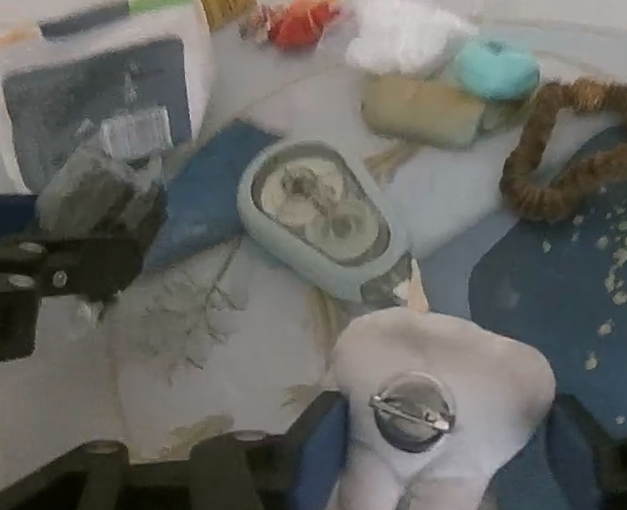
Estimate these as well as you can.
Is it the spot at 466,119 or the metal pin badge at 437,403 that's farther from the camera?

the spot at 466,119

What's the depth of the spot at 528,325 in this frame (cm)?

20.5 centimeters

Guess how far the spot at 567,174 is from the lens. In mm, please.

221 millimeters

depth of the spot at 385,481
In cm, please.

13.1 centimeters

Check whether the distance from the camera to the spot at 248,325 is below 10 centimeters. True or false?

false

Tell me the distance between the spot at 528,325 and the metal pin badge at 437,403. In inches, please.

3.7 inches

